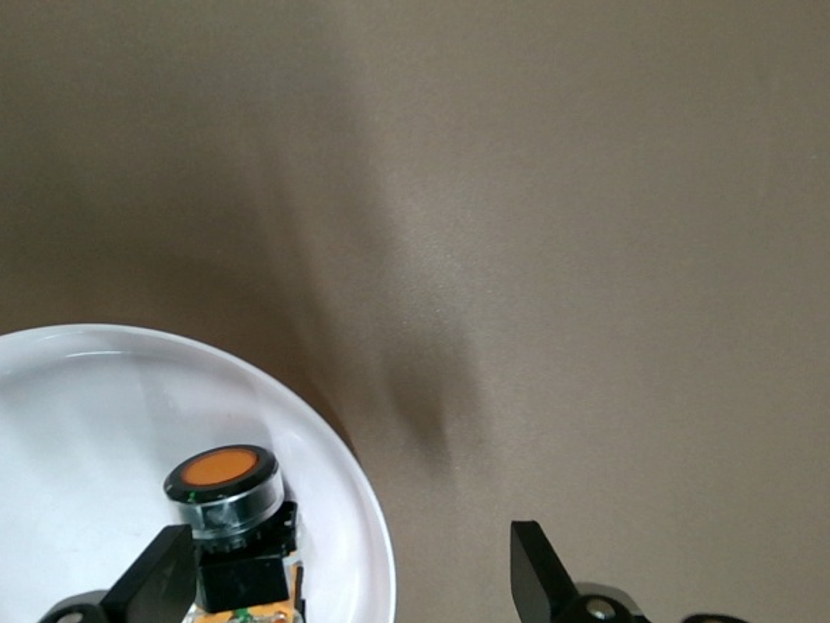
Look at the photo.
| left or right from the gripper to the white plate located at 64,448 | left |
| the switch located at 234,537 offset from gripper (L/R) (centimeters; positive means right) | -3.5 |
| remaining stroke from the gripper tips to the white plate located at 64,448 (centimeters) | 1.7 |
